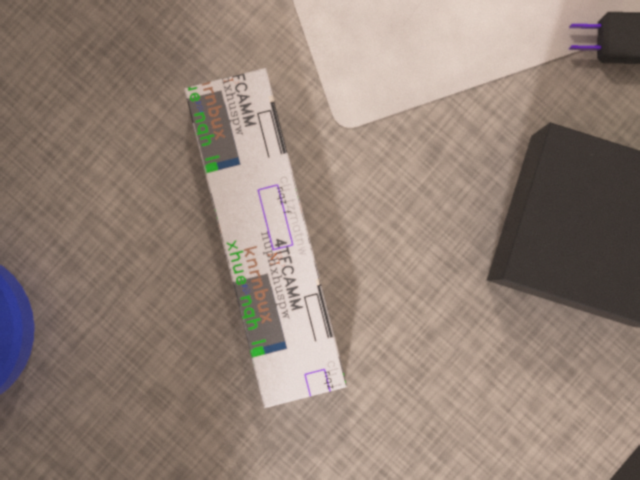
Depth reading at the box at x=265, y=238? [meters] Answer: I'd estimate 0.626 m.
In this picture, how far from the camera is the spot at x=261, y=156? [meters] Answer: I'd estimate 0.628 m.
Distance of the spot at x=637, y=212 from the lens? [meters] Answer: Somewhere near 0.613 m.
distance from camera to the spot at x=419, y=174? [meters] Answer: Its depth is about 0.668 m.
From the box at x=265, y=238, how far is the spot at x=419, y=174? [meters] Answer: Just about 0.105 m.
